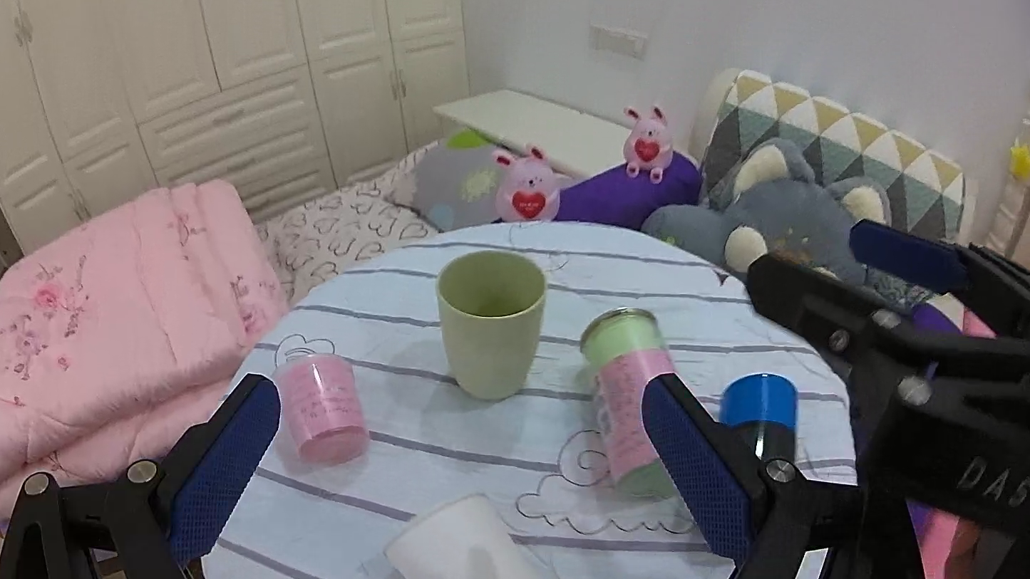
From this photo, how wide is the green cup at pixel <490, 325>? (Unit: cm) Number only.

7.0

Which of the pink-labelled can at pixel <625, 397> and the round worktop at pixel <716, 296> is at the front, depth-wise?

pink-labelled can

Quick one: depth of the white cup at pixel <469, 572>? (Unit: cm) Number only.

18.2

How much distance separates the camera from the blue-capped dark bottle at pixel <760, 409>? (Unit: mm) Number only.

230

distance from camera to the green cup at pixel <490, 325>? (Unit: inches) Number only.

11.1

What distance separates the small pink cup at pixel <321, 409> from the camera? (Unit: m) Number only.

0.285

